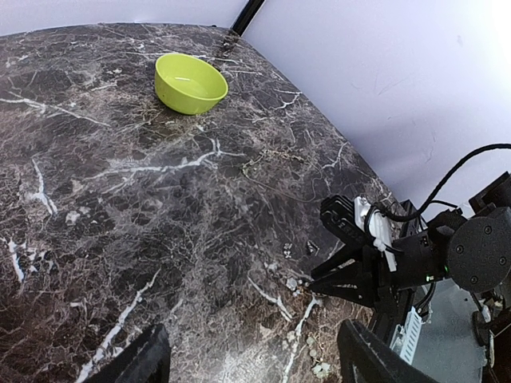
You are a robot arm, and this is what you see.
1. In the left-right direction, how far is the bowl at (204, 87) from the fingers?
Left: 75 mm.
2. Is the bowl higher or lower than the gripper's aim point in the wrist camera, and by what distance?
Up: 73 mm.
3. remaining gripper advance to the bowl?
381 mm.
